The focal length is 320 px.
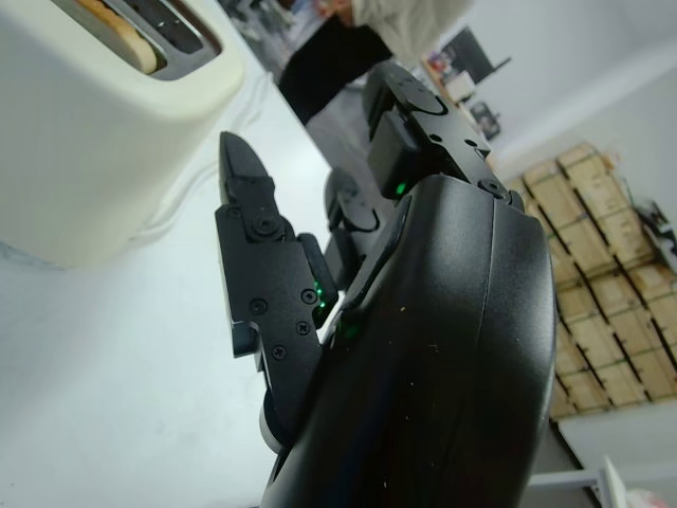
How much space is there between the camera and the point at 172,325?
238 mm

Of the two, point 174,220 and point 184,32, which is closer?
point 184,32

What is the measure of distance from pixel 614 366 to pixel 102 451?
111.93 inches

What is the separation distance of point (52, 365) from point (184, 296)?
9.1cm

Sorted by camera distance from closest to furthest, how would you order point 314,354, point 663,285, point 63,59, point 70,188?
point 314,354, point 63,59, point 70,188, point 663,285

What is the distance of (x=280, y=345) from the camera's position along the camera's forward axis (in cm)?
6.8

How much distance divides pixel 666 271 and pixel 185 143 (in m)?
2.691

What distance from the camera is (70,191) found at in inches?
5.94

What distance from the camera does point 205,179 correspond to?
31.7 cm

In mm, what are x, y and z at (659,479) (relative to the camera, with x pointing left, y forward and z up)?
(-2235, 2015, -1558)

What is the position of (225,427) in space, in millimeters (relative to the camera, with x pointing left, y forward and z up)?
(77, 236, -131)

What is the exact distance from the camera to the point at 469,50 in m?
2.536

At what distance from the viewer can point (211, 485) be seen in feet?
0.700

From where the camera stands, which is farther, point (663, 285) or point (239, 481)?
point (663, 285)

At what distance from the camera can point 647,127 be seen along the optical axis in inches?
78.93

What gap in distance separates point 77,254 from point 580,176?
261.0 cm

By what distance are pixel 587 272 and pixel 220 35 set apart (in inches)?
102.56

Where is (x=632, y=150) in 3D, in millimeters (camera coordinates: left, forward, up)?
(-2003, 2068, 656)

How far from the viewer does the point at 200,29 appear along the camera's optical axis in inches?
7.11

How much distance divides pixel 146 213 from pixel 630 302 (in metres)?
2.702

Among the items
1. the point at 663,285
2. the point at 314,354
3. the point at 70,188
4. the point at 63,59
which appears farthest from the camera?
the point at 663,285

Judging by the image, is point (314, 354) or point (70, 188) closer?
point (314, 354)

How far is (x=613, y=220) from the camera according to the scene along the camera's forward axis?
6.447ft
